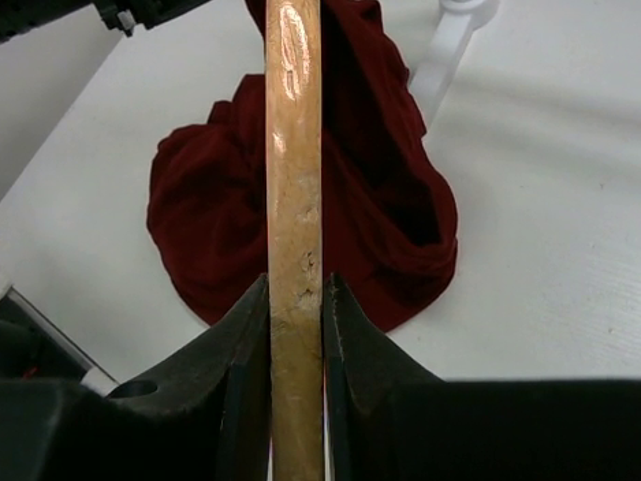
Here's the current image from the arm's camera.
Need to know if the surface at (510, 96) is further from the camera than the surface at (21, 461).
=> Yep
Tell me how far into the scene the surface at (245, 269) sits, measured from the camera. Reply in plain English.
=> Around 47cm.
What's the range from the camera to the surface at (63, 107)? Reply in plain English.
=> Around 86cm.
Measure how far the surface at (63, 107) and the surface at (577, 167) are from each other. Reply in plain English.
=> The distance is about 77cm.
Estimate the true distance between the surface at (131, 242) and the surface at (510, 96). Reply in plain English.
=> 44cm or so.
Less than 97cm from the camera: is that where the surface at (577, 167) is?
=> Yep
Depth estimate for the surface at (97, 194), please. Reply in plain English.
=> 69cm or so.
